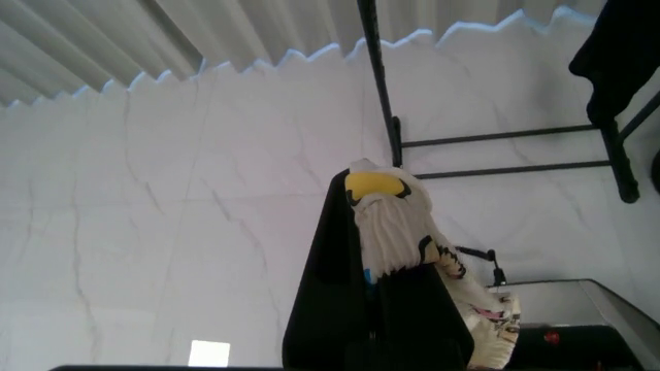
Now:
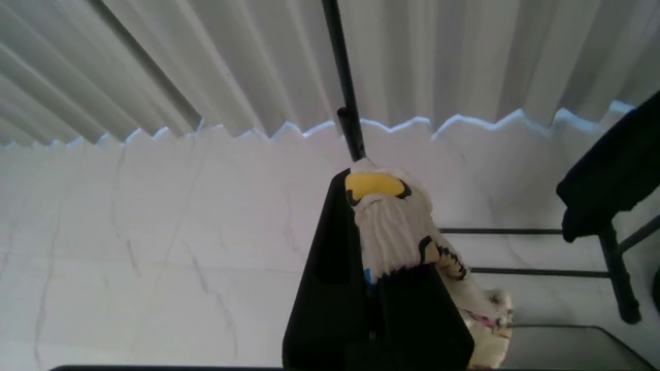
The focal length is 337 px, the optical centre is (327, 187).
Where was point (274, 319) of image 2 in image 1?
[298, 235]
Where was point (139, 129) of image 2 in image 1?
[143, 72]
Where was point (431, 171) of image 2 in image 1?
[437, 86]
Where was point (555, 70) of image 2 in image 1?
out of view
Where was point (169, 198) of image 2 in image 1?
[181, 138]
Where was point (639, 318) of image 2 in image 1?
[638, 196]
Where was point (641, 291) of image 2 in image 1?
[640, 172]
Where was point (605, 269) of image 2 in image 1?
[607, 158]
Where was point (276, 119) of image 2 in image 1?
[279, 46]
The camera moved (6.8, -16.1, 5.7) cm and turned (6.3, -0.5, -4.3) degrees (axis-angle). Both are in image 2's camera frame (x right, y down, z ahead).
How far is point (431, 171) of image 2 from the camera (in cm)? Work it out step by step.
In image 1: (437, 86)
Lens distortion: small
Corrected for the turn = (437, 86) rotated by (-6.3, 0.5, 4.3) degrees = (443, 133)
Shift in y = 133 − 171 = -38 px
Pixels from centre = 133 − 187 = -54 px
Depth = (focal length × move down − pixels from centre × move ahead) ÷ shift = (337 × (-16.1) − (-54) × 5.7) ÷ (-38) = (-5425.7 − (-307.8)) ÷ (-38) = -5117.9 ÷ (-38) = 134.7 cm
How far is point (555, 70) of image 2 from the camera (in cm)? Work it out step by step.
In image 1: out of view, so can't triangulate
Depth ≈ 112.6 cm
